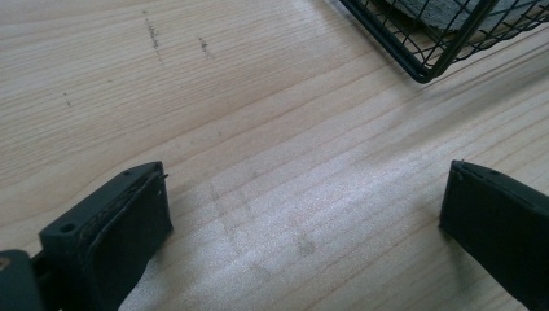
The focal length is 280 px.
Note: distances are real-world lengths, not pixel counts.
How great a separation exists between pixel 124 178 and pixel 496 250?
0.314 feet

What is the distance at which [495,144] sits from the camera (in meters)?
0.109

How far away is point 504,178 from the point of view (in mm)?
71

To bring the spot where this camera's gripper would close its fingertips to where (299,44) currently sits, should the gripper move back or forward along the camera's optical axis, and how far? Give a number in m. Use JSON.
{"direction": "forward", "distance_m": 0.020}

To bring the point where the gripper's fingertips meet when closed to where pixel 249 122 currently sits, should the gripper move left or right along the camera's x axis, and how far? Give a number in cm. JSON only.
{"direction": "left", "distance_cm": 2.0}

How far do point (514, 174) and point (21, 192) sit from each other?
18.2 centimetres

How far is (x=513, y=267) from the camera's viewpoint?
0.218 ft

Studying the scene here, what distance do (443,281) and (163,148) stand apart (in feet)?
0.353

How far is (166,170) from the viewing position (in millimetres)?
105

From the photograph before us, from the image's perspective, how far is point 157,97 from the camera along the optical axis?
12.0 cm

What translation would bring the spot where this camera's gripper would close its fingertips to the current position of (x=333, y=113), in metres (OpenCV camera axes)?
(0.015, -0.025, 0.003)

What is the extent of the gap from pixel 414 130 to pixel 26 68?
173 mm

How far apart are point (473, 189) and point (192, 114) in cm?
10.0

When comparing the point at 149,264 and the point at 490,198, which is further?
the point at 149,264

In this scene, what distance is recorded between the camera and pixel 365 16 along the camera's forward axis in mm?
129

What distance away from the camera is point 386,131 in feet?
0.368

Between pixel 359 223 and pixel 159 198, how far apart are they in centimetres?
6.5

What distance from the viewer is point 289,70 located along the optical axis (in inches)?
5.00

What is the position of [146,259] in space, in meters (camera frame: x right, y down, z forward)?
(-0.034, 0.028, 0.074)

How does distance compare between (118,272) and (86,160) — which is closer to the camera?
(118,272)

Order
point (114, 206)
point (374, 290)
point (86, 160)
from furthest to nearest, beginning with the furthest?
point (86, 160), point (374, 290), point (114, 206)

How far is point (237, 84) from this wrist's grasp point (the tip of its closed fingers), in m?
0.047

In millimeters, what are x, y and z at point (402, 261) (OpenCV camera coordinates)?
(41, 34, 90)

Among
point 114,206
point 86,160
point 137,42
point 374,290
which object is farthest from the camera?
point 137,42

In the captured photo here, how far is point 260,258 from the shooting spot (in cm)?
9.1

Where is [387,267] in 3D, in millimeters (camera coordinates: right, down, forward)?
(36, 36, 90)
